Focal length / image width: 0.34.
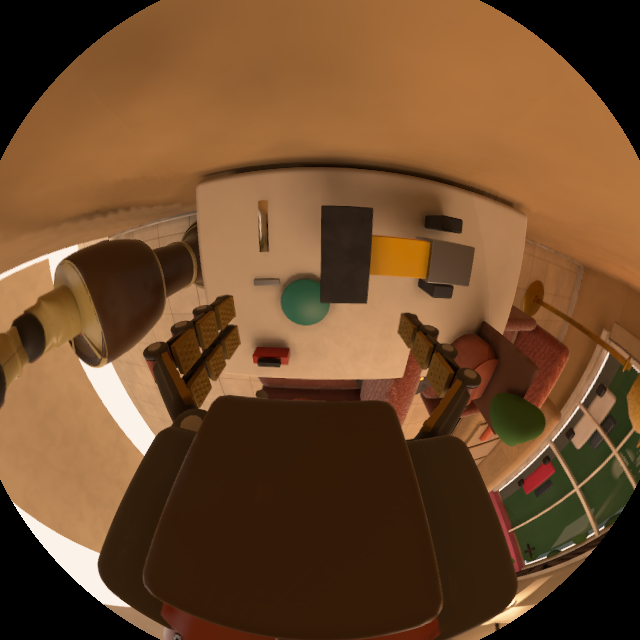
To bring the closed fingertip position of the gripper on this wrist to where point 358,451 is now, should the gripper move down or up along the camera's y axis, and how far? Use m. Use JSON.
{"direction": "down", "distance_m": 0.016}

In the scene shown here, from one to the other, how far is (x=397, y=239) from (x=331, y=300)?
156 millimetres

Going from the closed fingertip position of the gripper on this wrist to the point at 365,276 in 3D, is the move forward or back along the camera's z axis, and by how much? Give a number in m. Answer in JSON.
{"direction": "forward", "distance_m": 0.171}

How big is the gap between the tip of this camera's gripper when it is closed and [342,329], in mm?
432

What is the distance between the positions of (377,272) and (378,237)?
0.061 meters

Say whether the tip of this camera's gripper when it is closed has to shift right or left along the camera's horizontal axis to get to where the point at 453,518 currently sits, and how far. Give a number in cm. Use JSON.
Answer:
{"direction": "right", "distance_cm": 2.9}

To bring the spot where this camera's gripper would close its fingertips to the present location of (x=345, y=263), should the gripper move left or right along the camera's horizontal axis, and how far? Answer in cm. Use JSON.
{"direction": "right", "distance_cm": 4.2}

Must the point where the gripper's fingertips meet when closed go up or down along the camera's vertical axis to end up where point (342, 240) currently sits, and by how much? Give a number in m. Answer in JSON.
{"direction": "up", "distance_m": 0.123}

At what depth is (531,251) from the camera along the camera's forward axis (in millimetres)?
1280

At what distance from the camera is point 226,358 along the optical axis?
0.154 metres

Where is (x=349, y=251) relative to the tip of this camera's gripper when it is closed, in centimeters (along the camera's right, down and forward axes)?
(4.8, -10.8, 15.4)

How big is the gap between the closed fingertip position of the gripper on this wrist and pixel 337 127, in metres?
0.316

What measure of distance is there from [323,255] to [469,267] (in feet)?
0.929

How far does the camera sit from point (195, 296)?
1549 mm

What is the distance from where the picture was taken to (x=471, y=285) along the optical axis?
1.732 ft

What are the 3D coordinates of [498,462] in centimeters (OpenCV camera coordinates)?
(218.4, 174.4, 156.9)

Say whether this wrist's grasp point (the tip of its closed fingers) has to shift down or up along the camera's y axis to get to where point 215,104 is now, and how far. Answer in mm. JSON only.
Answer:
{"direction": "up", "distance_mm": 259}

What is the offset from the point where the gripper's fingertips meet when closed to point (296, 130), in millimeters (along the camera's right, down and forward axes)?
(-37, -311, 87)

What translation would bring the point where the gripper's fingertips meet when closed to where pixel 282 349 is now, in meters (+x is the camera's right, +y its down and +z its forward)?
(-0.106, 0.084, 0.443)

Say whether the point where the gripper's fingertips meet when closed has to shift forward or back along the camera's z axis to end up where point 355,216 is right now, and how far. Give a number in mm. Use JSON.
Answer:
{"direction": "forward", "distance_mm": 130}
